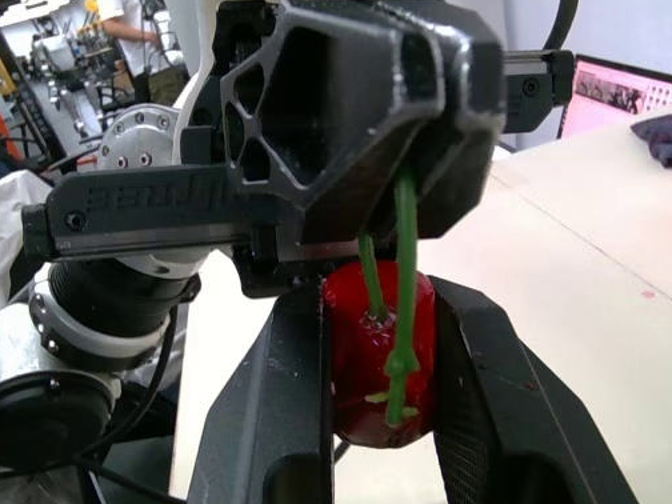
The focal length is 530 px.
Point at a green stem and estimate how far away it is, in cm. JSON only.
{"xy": [378, 312], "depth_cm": 7.6}
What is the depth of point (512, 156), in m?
0.681
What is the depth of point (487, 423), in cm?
6.1
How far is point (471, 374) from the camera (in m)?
0.067
